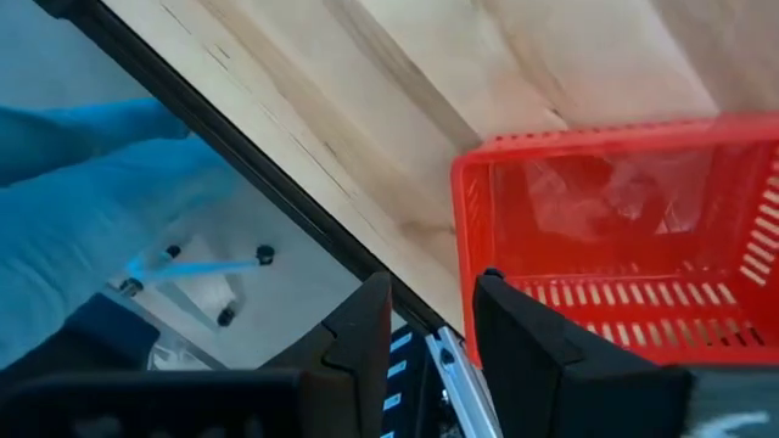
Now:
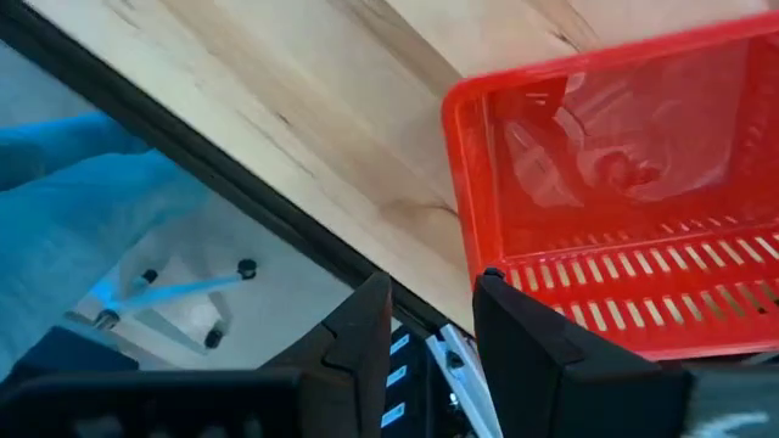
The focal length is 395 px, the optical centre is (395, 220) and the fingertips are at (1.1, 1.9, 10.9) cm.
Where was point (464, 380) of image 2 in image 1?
[454, 375]
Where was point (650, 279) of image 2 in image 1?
[621, 307]
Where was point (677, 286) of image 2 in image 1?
[645, 316]
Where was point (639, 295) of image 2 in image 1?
[613, 319]
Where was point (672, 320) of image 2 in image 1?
[637, 343]
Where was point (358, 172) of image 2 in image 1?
[385, 197]
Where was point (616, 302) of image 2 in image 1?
[593, 323]
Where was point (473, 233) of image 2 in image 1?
[467, 257]
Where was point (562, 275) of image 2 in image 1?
[545, 296]
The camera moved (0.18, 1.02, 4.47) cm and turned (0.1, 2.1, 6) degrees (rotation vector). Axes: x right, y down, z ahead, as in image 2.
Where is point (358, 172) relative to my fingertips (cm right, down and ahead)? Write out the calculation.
Match in image 1: (385, 197)
Lens distortion: small
With the camera's turn undone = (385, 197) rotated by (-0.1, -2.1, -6) degrees = (368, 200)
Parallax in y = 200 − 172 = 28 px
Pixels from centre = 200 − 220 = -20 px
Depth = (focal length × move down − pixels from centre × move ahead) ÷ parallax = (395 × 1.02 − (-20) × 4.47) ÷ 28 = (402.9 − (-89.4)) ÷ 28 = 492.3 ÷ 28 = 17.6 cm
Right of the camera = (x − centre x) × depth ÷ focal length = (358 − 395) × 17.6 ÷ 395 = -1.6 cm
Down from the camera = (y − centre y) × depth ÷ focal length = (172 − 220) × 17.6 ÷ 395 = -2.1 cm
Offset = (right, down, depth) − fingertips = (-1.6, -2.1, 17.6) − (1.1, 1.9, 10.9) = (-2.7, -4.0, 6.7) cm
Between the fingers? no
